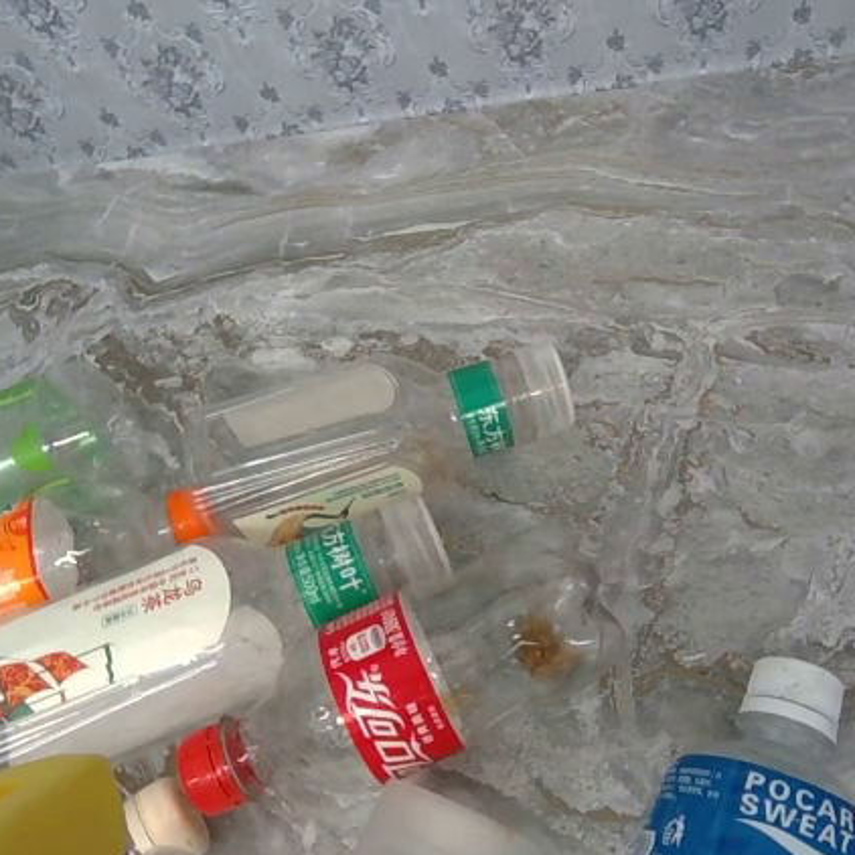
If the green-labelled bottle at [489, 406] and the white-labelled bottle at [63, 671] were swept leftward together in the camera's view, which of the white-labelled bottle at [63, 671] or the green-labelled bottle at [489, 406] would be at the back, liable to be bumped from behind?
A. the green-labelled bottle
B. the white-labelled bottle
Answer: A
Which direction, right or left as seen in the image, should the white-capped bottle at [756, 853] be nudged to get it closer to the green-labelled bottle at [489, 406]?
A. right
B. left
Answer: B
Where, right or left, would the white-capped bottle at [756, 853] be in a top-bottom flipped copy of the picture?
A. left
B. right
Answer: B
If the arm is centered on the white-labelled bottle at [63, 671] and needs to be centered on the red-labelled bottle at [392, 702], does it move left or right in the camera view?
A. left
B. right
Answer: B
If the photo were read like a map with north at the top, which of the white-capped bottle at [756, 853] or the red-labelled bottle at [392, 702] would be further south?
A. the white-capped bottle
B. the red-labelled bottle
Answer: A
